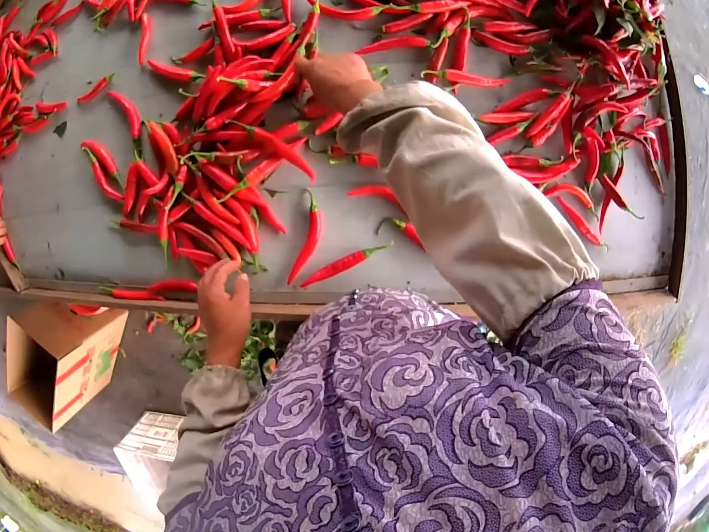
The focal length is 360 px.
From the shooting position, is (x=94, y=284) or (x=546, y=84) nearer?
(x=546, y=84)

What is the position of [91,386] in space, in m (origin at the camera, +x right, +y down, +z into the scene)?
(-1.200, 0.596, 1.301)

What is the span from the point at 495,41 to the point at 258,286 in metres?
0.586

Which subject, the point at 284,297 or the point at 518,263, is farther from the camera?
the point at 284,297

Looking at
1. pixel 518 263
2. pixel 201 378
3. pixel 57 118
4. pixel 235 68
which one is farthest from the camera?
pixel 57 118

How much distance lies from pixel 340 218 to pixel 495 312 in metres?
0.357

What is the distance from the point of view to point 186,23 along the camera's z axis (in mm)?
502

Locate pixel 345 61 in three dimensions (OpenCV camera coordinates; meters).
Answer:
(-0.001, -0.262, 0.415)

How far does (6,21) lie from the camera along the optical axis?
47.6cm

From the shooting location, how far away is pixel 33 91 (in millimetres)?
545

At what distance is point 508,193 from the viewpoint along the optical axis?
0.261 metres

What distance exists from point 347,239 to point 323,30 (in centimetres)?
35.8

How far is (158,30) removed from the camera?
0.505 metres

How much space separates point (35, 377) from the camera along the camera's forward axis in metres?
1.082

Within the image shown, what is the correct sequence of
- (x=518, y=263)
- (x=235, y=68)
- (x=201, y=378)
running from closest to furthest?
1. (x=518, y=263)
2. (x=201, y=378)
3. (x=235, y=68)

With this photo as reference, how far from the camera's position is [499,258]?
0.258 metres

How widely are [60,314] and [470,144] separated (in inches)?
62.36

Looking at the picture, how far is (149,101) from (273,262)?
38.6cm

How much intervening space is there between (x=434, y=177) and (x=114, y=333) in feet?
5.189

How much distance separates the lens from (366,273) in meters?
0.592

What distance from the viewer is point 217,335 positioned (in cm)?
46.0

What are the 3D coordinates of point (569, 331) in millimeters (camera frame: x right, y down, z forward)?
(145, 44, 208)
